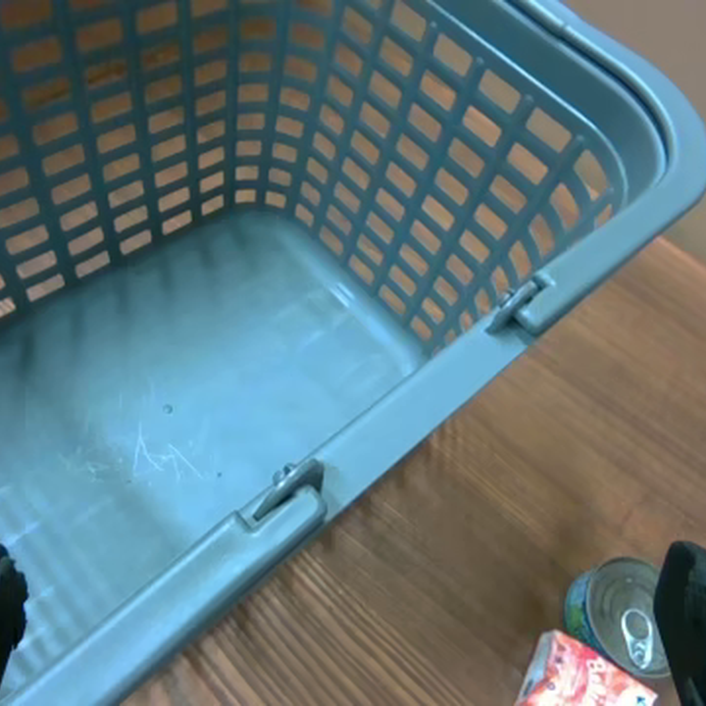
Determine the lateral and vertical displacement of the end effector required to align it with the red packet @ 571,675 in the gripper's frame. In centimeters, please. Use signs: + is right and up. (14.3, -27.7)
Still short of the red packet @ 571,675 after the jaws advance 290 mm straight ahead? no
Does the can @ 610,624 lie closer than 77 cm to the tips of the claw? yes
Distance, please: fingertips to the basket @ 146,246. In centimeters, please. 42.4
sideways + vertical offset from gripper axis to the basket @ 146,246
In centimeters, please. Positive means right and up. (-14.6, -6.5)
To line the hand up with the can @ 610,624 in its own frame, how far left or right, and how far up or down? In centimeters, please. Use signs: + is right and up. (17.6, -26.6)
